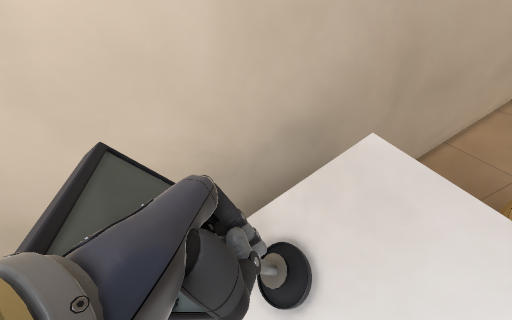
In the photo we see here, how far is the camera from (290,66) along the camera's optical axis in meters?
0.533

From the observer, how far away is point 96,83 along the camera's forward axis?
0.425 metres

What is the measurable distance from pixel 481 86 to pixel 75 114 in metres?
1.581

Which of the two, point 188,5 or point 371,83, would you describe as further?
point 371,83

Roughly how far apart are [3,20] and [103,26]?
15.5cm

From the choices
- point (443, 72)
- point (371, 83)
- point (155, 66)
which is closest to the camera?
point (155, 66)

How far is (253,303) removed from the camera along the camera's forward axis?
0.359 meters

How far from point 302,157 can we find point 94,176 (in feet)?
2.368

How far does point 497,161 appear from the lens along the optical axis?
89.0 cm

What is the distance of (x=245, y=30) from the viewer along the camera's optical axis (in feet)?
1.466

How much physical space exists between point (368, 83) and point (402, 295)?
644 millimetres

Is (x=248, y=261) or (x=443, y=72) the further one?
(x=443, y=72)

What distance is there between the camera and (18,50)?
35.8 cm

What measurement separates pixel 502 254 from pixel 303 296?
27.0 centimetres

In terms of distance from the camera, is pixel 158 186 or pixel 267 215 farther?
pixel 267 215

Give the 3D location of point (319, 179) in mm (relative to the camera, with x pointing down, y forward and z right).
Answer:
(46, 429, 151)

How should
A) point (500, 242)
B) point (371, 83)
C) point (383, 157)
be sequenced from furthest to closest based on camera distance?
1. point (371, 83)
2. point (383, 157)
3. point (500, 242)

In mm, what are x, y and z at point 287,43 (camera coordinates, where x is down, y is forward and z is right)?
(-318, 492, 86)

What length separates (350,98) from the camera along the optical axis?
0.668 metres

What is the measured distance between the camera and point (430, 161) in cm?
104.2

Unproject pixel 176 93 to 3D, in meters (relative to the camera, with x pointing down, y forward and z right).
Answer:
(-0.180, 0.488, -0.215)

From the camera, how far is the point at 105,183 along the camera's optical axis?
15.3cm

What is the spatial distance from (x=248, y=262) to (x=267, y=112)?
52.8cm
